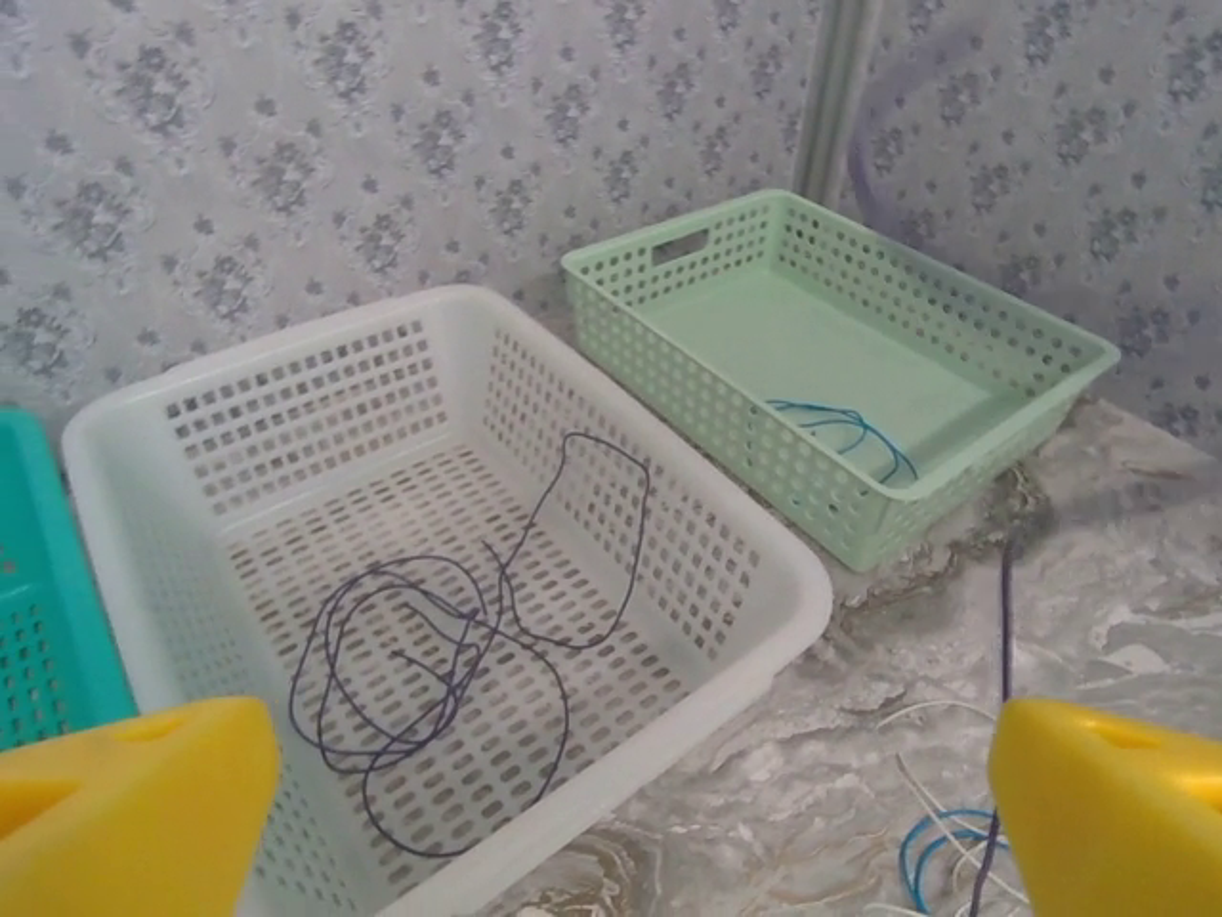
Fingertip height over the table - 280mm.
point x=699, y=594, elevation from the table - 44mm.
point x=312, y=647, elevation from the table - 0mm.
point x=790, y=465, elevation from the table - 44mm.
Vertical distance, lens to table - 369mm.
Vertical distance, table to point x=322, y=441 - 27mm.
